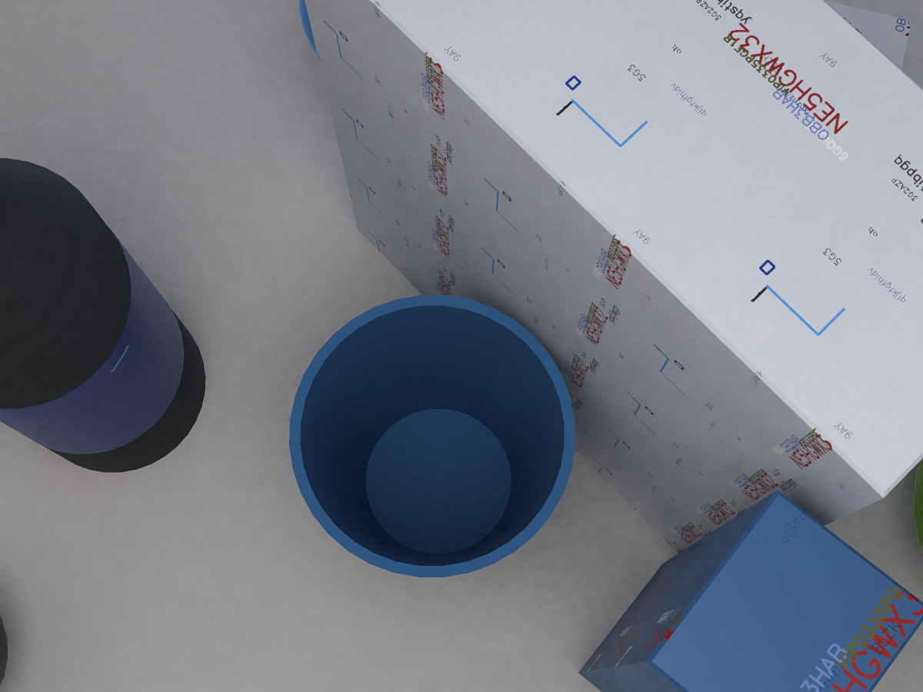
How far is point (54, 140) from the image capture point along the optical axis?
0.520 meters

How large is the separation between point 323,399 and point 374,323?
0.027 metres

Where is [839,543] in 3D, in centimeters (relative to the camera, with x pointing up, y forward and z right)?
(-4.1, 30.3, 7.8)

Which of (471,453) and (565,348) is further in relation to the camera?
(471,453)

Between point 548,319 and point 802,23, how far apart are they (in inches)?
4.51

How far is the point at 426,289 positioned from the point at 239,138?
3.55 inches

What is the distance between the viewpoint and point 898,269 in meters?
0.287

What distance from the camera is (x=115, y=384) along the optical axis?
0.402 metres

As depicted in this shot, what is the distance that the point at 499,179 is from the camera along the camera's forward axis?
323mm

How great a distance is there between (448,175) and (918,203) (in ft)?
0.377

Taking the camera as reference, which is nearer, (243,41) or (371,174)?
(371,174)

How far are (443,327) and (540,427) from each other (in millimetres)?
41

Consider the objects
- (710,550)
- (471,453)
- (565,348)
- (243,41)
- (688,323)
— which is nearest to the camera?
(688,323)

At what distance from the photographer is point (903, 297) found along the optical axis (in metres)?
0.285

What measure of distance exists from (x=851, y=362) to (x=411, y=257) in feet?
0.694

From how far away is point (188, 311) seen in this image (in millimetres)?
505

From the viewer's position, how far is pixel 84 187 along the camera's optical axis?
51.6 centimetres

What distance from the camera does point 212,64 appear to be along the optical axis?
52.6 centimetres

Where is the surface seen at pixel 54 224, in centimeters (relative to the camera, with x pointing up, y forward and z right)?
(2.8, 34.6, -9.5)

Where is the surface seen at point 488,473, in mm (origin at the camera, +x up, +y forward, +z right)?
(-42, 488, 9)

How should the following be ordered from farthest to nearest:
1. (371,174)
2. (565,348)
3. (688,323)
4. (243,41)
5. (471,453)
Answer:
(243,41), (471,453), (371,174), (565,348), (688,323)

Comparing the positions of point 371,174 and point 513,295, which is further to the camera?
point 371,174

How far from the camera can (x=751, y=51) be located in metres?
0.297
